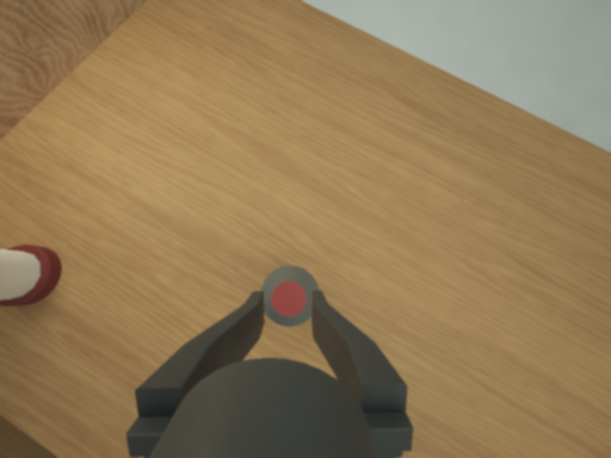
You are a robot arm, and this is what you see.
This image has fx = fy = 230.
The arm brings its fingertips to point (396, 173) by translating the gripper 184 millimetres to the right, 110 millimetres up and 284 millimetres forward.
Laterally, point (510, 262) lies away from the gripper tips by 366 millimetres to the right.
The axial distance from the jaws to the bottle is 45 millimetres.
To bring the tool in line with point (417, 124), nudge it right.
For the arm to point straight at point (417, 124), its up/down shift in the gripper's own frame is 206 millimetres up.
